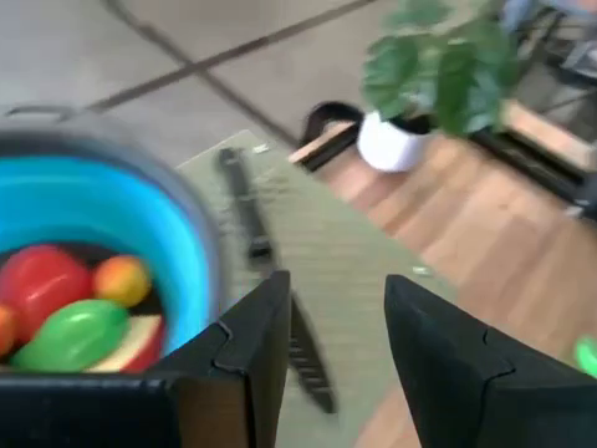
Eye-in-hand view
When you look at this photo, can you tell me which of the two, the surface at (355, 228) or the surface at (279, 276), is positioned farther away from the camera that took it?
The surface at (355, 228).
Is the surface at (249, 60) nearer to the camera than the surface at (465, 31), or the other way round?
The surface at (465, 31).
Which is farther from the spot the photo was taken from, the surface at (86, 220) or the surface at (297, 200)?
The surface at (297, 200).
